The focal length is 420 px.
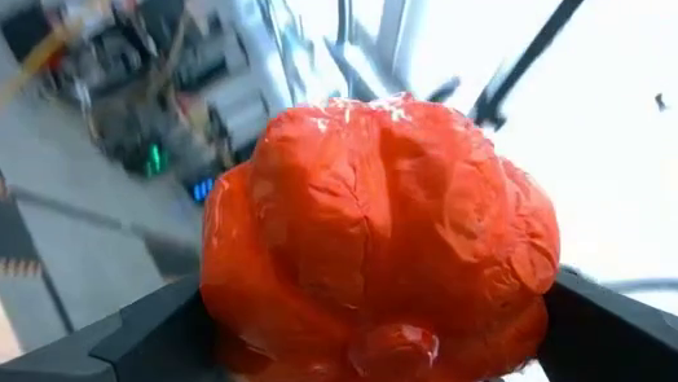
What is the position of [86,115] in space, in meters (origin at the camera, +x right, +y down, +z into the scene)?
(-2.509, -0.742, 4.113)

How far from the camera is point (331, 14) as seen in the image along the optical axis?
15.824 ft

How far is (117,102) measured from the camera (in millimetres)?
4246

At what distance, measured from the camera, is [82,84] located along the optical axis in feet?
13.06

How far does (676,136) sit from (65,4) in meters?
5.16

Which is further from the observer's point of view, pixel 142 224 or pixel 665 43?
pixel 142 224

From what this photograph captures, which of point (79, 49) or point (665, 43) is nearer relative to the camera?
point (665, 43)

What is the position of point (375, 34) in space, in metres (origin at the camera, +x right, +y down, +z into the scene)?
(0.376, -1.606, 4.382)

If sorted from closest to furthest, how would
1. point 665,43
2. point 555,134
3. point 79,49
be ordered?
point 665,43
point 555,134
point 79,49

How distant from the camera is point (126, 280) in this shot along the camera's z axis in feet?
9.75

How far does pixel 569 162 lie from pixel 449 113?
10.454 feet

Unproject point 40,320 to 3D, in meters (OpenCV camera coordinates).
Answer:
(-1.455, 0.631, 1.970)

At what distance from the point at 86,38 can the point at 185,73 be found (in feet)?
3.40

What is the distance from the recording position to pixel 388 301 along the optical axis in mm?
79

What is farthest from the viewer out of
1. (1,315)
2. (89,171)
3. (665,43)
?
(89,171)

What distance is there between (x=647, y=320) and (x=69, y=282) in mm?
2821

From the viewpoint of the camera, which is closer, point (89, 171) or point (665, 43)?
point (665, 43)

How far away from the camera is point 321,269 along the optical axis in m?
0.08

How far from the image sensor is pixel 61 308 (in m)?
2.15

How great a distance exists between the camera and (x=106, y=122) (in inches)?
166.69

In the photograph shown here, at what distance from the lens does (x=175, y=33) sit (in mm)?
4332

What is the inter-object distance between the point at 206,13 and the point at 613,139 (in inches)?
162.44

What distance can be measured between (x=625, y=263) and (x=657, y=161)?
0.86 m
